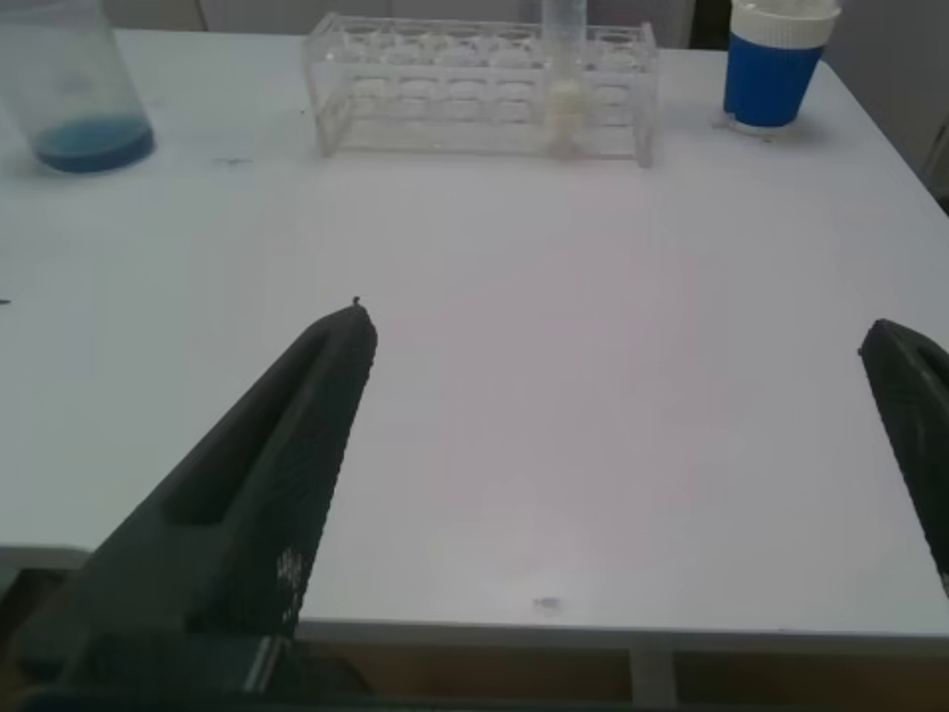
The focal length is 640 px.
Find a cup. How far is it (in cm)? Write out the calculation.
Position in the image: (781, 28)
Edges: (727, 61), (816, 69)
Apparent size = √((816 − 727)² + (69 − 61)²) = 89 px
Real size ≈ 6.5 cm
Distance from the camera = focal length × real size / apparent size = 640 × 6.5 / 89 = 46.7 cm
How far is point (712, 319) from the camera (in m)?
0.348
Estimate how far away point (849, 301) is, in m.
0.361
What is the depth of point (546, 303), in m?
0.352
